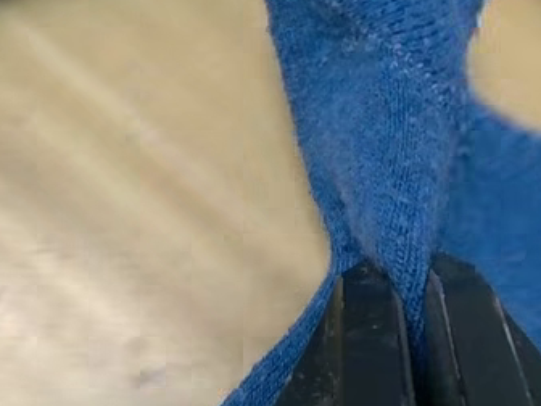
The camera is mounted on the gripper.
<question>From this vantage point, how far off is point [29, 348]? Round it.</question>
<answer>0.13 m</answer>
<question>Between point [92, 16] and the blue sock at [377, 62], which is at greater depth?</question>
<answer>Point [92, 16]</answer>
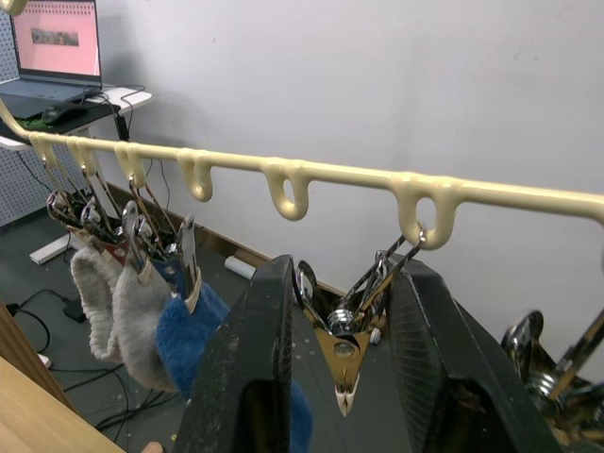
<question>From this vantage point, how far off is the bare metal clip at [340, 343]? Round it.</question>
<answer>0.11 m</answer>
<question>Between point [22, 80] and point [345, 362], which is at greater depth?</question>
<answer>Point [22, 80]</answer>
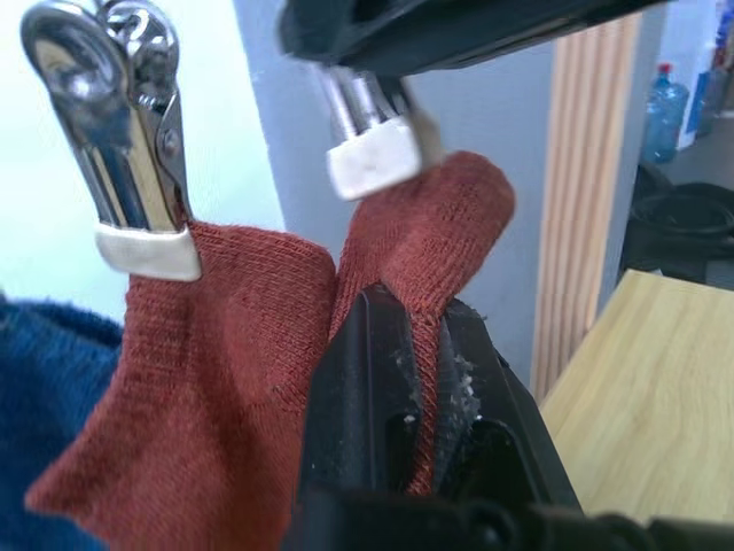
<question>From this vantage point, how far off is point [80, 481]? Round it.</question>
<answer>0.09 m</answer>
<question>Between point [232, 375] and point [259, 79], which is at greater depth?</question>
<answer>Point [259, 79]</answer>
